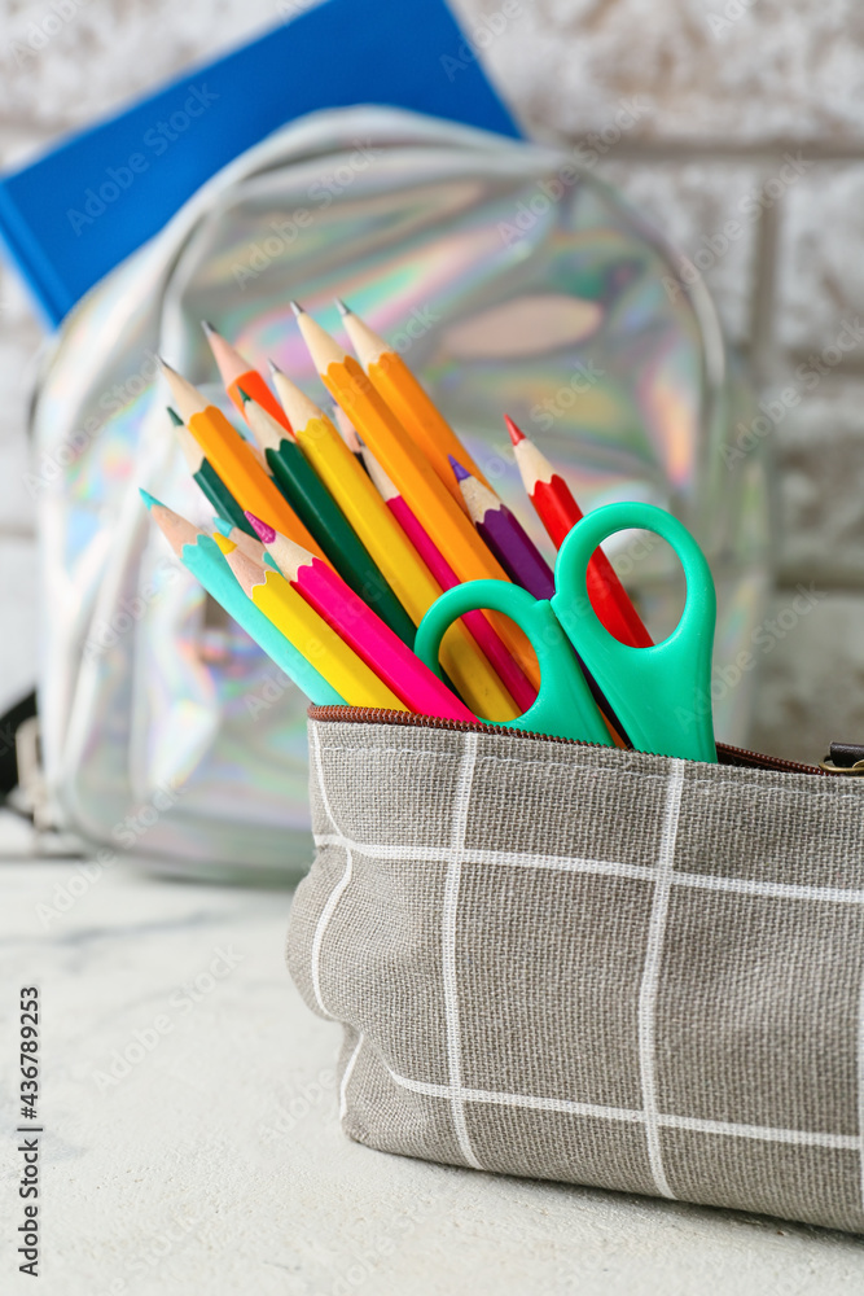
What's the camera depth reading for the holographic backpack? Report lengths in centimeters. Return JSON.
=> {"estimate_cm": 48.6}
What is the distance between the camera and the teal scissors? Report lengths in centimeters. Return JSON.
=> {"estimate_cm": 33.9}
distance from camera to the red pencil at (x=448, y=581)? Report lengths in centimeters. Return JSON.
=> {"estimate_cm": 35.9}
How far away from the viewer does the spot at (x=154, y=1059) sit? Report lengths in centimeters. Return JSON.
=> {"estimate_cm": 39.4}
